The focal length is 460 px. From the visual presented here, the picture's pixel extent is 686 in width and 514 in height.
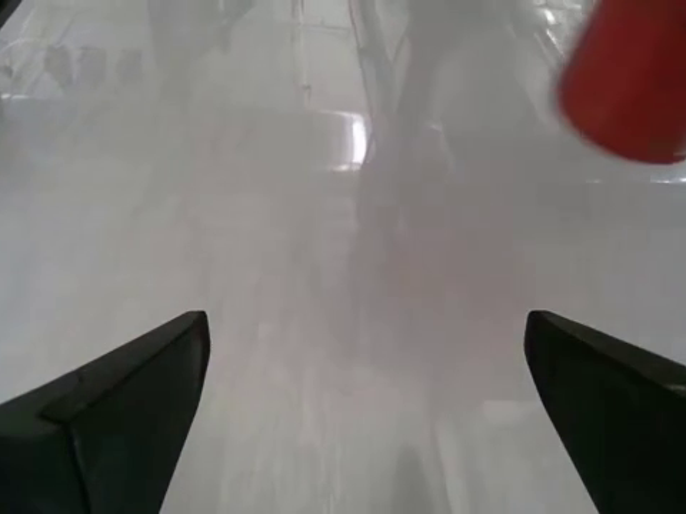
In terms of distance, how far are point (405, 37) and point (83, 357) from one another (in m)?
0.27

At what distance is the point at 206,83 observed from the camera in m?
0.25

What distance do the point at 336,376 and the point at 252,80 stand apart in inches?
6.85

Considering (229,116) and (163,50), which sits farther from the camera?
(163,50)

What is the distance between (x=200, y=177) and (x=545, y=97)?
0.692 ft

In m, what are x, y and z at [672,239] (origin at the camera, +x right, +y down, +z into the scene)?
(0.157, -0.009, 0.224)

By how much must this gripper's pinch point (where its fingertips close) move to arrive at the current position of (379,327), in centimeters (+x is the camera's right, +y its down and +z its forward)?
(0.6, 0.7, 6.3)

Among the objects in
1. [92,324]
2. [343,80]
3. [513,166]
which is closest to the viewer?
[92,324]

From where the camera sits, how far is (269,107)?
0.24 meters

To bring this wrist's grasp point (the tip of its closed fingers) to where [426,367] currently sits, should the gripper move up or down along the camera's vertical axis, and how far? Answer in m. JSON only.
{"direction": "down", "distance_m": 0.021}

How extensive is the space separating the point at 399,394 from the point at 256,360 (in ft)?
0.16

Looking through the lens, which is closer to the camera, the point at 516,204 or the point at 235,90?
the point at 516,204

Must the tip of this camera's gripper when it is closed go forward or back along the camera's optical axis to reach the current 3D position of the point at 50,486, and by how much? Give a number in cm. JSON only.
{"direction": "back", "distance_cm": 5.7}

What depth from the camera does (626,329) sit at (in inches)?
7.41

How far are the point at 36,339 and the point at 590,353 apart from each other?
162 millimetres

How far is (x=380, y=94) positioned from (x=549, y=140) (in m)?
0.10

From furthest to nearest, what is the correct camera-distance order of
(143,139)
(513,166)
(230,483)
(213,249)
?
(513,166) → (143,139) → (213,249) → (230,483)

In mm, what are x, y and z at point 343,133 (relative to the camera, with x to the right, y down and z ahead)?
(0, -63, 237)

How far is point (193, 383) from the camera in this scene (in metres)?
0.09

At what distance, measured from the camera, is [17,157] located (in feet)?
0.65

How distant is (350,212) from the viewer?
0.20 metres

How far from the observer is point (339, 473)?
141 millimetres

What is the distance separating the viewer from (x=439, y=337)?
17.4cm

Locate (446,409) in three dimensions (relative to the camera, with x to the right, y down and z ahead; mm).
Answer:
(35, 52, 158)

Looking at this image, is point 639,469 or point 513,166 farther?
point 513,166

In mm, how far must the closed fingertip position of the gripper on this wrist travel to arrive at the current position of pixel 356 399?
54

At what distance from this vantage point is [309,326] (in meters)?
0.17
